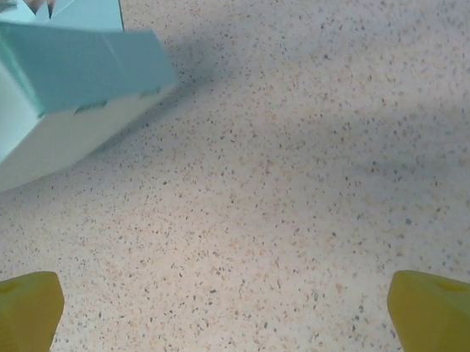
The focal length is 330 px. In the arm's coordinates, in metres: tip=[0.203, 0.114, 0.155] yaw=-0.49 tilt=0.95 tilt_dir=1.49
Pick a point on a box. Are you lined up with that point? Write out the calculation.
Box: at (58, 103)
Going straight down, the gripper lands at: (336, 292)
Error right in the picture ≈ -0.080 m
Error up in the picture ≈ 0.081 m
Picture right, in the arm's axes = (cos(yaw), sin(yaw)) = (cos(-0.49), sin(-0.49)) = (0.882, -0.471)
Picture up, in the arm's axes = (-sin(yaw), cos(yaw)) = (0.471, 0.882)
Move = error right × picture right + error up × picture up = -0.080 × (0.882, -0.471) + 0.081 × (0.471, 0.882) = (-0.032, 0.109) m
Goal = tip + move = (0.203, 0.114) + (-0.032, 0.109) = (0.171, 0.223) m
Length of the move = √((-0.032)² + 0.109²) = 0.114 m
Lined up (within 0.02 m)? 0.114 ≥ 0.02, so no
